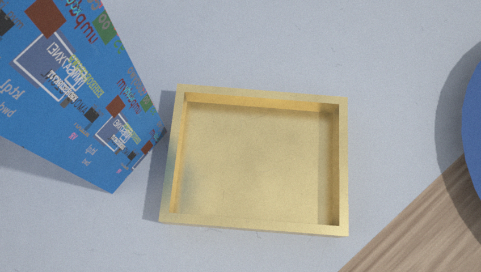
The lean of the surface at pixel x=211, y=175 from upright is 90°.
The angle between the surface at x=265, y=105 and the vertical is 2°.
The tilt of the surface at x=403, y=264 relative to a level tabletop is 0°.
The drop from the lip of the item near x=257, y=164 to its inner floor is 1.9 cm.
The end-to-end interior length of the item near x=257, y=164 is 11.6 cm.
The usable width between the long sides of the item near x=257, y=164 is 8.9 cm.
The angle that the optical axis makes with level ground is 73°.
